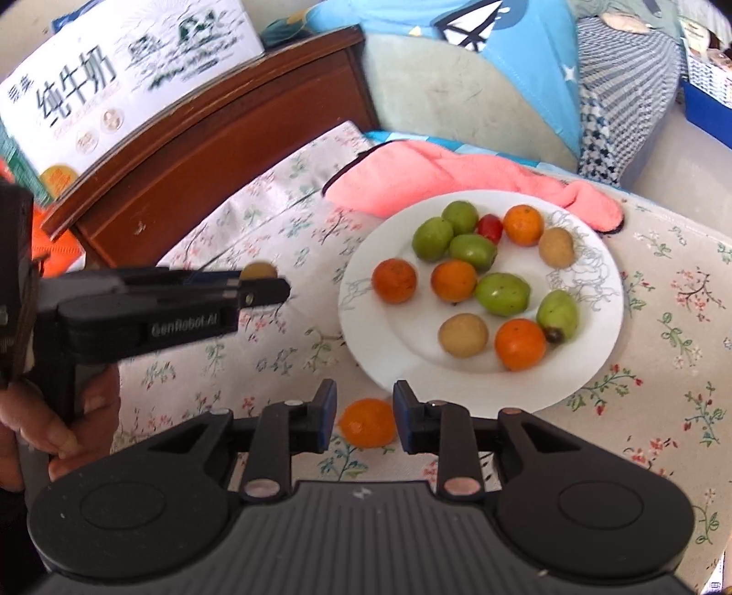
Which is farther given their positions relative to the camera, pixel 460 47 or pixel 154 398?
pixel 460 47

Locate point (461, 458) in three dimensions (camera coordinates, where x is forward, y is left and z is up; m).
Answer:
(0.066, -0.022, -0.033)

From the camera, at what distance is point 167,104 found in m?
0.33

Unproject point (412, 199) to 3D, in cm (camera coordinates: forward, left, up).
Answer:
(30.3, -4.8, 10.1)

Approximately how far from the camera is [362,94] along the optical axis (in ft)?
1.48

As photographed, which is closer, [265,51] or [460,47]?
[460,47]

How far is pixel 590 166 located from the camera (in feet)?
1.19

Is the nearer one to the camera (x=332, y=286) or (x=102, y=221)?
(x=332, y=286)

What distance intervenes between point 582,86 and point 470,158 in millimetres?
199

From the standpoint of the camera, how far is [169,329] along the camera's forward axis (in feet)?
0.39

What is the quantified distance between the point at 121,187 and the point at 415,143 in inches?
13.72

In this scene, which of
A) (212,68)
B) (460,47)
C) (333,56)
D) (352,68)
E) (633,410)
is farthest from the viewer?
(352,68)

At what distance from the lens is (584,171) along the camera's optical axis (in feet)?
1.12

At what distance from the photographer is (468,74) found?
31.5 centimetres

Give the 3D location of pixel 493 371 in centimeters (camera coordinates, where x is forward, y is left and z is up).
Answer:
(18.7, -7.8, -3.7)

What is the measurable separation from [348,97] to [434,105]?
0.434ft

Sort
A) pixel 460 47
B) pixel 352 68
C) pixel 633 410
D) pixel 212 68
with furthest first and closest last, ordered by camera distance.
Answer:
pixel 352 68 → pixel 212 68 → pixel 460 47 → pixel 633 410

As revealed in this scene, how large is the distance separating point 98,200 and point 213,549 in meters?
0.41

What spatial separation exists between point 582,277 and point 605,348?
6.1 cm

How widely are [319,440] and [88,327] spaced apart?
96 mm

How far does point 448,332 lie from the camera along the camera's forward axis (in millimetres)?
195

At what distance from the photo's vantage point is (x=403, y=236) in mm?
278

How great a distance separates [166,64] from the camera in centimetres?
29.5
